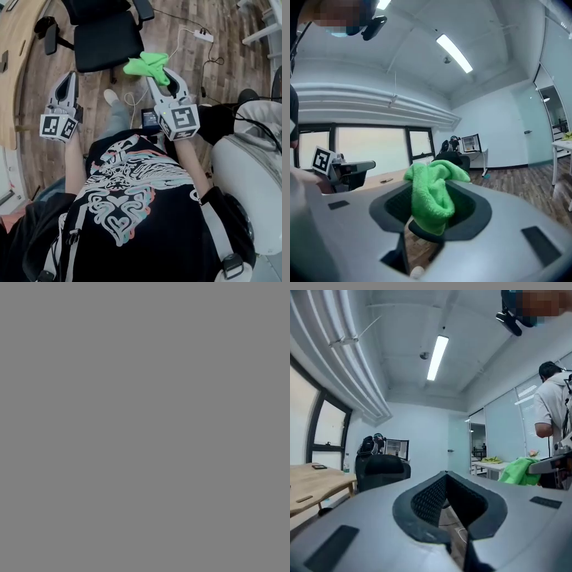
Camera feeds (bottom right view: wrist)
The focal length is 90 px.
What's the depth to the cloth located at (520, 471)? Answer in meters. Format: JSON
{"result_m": 0.154}
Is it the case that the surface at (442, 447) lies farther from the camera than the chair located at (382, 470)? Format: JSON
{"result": true}
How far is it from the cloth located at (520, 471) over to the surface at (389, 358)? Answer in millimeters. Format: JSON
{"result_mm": 3245}
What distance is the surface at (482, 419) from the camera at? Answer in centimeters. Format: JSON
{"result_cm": 315.0}
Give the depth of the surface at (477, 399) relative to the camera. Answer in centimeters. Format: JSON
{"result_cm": 283.7}
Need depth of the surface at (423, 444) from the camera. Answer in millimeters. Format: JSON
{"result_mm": 3001}
